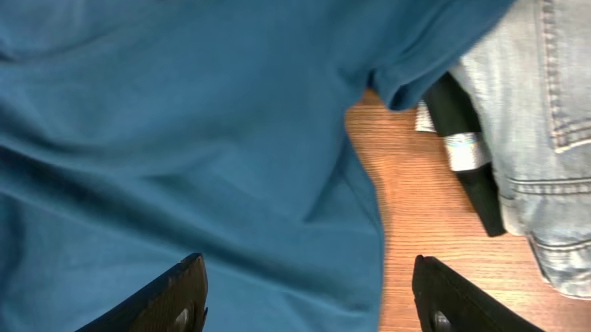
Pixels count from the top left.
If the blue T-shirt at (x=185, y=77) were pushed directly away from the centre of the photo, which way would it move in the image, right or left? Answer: left
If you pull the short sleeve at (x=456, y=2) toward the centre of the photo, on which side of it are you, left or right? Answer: left
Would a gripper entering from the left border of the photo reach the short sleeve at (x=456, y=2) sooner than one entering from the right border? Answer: no
